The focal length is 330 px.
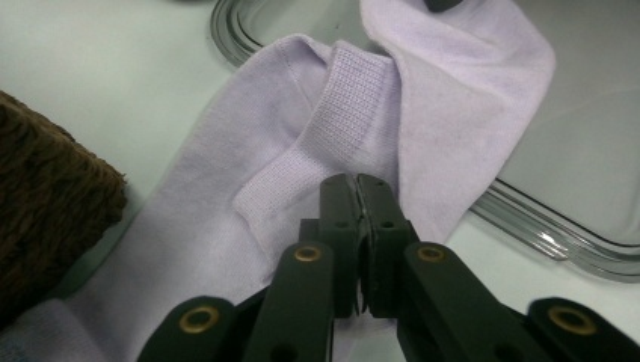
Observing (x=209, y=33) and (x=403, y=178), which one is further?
(x=209, y=33)

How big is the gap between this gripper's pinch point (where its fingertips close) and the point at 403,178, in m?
0.022

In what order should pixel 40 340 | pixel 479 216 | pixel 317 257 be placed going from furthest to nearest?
pixel 479 216 → pixel 40 340 → pixel 317 257

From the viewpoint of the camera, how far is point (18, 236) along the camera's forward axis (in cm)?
7.8

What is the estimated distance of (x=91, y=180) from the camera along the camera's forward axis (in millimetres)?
88

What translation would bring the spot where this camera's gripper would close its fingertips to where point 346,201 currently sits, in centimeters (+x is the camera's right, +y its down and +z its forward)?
(-0.4, -0.1, -2.9)

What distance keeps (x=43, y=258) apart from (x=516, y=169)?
156mm

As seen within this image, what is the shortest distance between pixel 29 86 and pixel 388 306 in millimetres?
151

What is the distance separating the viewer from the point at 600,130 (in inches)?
5.27

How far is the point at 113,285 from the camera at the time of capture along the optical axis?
0.331 ft

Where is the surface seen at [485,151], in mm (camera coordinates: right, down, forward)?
(52, -9, 102)

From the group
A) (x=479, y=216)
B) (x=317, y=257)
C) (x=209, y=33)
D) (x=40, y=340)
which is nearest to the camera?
(x=317, y=257)

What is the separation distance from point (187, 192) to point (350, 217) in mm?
65

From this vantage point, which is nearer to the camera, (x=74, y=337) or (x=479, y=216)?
(x=74, y=337)

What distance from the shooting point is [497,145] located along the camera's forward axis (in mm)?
103

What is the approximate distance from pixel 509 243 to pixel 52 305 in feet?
0.477

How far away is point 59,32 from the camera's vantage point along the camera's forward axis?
0.134 metres

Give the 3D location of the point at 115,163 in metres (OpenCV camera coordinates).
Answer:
(-0.073, -0.006, 0.116)

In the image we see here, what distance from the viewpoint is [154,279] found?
0.337 feet

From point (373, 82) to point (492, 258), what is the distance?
0.073 metres

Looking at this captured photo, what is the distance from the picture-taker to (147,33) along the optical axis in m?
0.137

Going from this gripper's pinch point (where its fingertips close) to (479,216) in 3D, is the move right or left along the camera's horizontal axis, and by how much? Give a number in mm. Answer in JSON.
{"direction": "right", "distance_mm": 45}

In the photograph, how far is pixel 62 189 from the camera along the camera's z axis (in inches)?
3.23

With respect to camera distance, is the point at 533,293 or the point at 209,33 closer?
the point at 533,293

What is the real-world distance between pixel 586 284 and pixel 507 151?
0.054m

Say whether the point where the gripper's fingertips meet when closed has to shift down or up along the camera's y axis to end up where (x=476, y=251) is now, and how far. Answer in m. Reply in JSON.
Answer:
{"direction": "down", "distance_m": 0.018}

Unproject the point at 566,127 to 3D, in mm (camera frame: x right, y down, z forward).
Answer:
(102, -22, 133)
